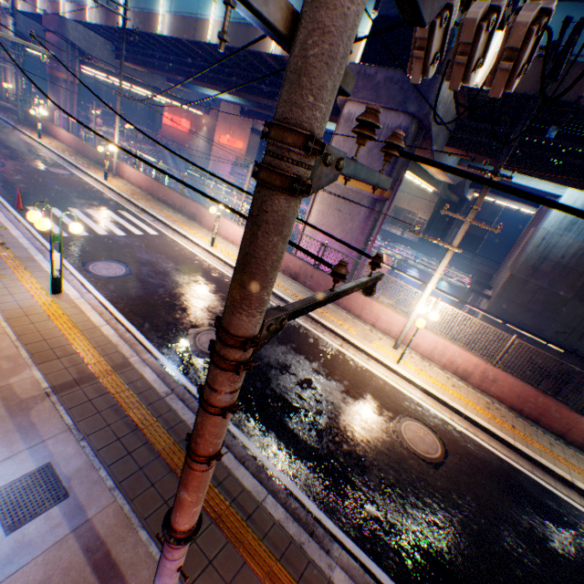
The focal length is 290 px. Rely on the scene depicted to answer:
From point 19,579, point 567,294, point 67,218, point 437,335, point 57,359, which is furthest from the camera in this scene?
point 567,294

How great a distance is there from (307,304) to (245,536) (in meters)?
4.29

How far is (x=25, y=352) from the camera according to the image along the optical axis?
5887 mm

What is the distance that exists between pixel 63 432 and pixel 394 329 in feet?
34.1

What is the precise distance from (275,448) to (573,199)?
20517 millimetres

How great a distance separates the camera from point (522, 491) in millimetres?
7098

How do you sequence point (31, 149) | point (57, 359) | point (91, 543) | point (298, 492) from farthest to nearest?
point (31, 149) > point (57, 359) > point (298, 492) > point (91, 543)

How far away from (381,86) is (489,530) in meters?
14.3

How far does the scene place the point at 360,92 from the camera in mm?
12180

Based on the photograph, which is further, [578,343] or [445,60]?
[578,343]

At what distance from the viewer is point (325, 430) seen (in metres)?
6.84

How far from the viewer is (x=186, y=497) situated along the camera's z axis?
1973 millimetres

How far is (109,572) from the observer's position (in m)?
3.57

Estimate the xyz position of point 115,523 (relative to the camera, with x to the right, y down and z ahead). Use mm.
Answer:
(-2415, 3164, 3994)

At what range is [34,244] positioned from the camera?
9.91 m

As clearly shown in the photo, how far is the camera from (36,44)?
3394cm

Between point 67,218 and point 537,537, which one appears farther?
point 67,218

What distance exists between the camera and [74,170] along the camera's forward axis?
64.0ft

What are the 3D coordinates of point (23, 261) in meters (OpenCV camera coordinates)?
(-7.86, -0.89, 8.54)

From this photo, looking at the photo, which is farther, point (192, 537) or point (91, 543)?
point (91, 543)

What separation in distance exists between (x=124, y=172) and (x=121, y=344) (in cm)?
1822

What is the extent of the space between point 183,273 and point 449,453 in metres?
10.4

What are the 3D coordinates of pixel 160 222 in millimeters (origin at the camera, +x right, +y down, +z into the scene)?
(-7119, -3769, 15766)
